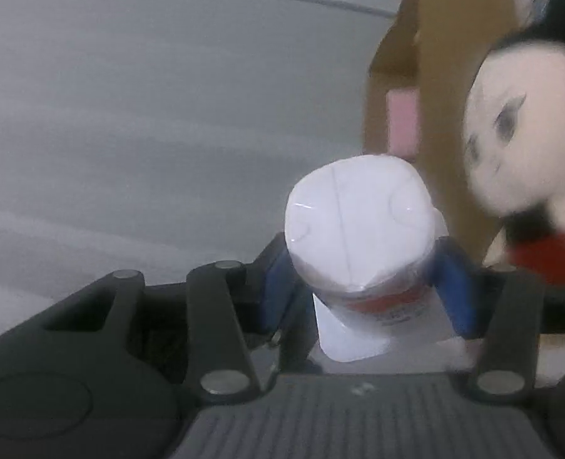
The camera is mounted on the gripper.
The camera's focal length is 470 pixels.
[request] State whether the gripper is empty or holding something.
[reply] Holding something
[request] Is the spot at <488, 74> nearer to the point the photo was taken from than the doll at pixel <550, 154>?
[reply] nope
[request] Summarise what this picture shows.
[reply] A dark gripper holds a small white object above a greyish surface, with a doll and brown cardboard at the right.
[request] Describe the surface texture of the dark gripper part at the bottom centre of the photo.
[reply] Ridged, with parallel grooves
[request] Of the spot at <130, 92> and the cardboard box at pixel <438, 79>, which has the smaller depth?
[reply] the cardboard box at pixel <438, 79>
[request] Is the spot at <557, 94> more in the foreground than the white wrapped pack at pixel <360, 235>?
[reply] nope
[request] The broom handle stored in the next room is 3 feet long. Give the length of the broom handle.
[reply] The broom handle is 3 feet long.
